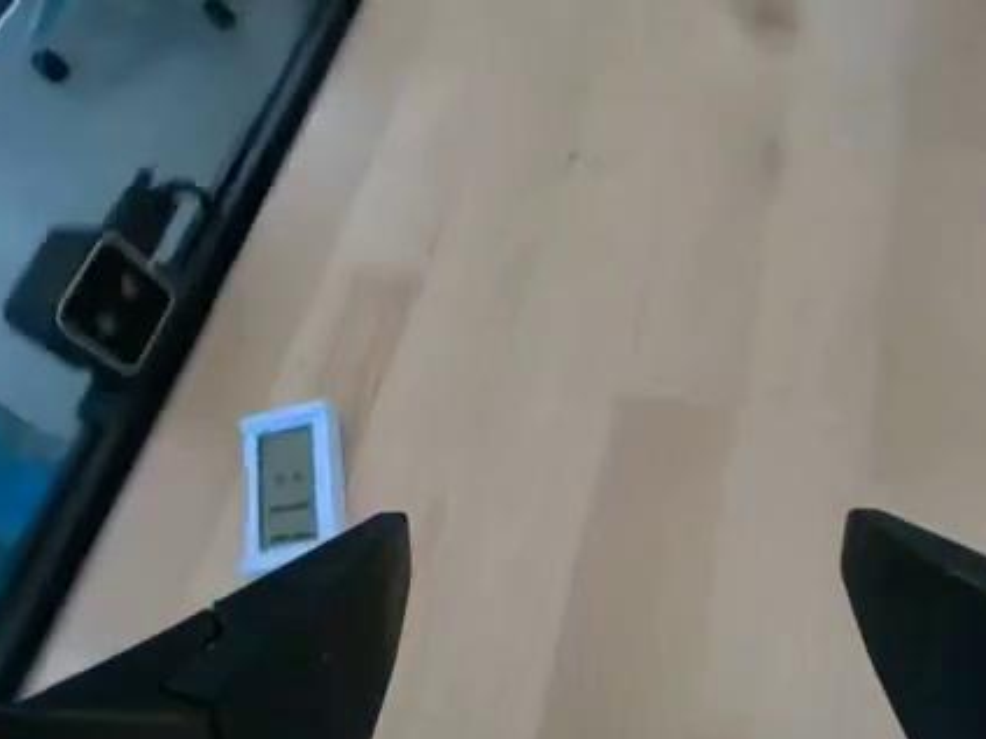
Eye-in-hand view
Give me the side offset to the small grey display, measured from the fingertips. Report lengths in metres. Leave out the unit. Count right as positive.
-0.118

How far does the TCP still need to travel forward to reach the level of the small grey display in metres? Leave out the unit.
0.170

